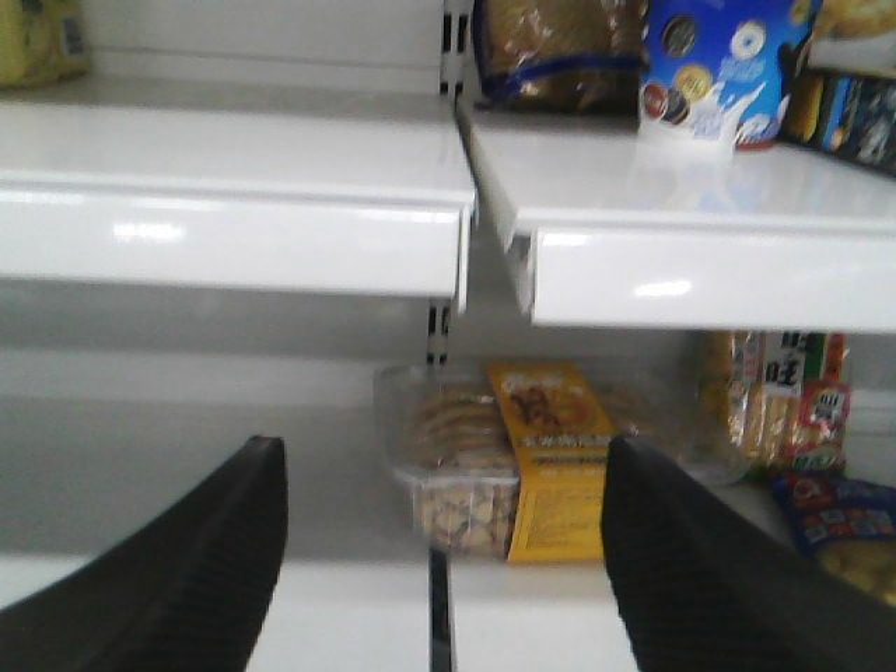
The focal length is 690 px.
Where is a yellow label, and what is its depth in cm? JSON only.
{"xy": [562, 430], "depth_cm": 46.3}
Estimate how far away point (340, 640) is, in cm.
41.7
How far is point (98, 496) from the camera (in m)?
0.53
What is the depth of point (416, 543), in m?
0.49
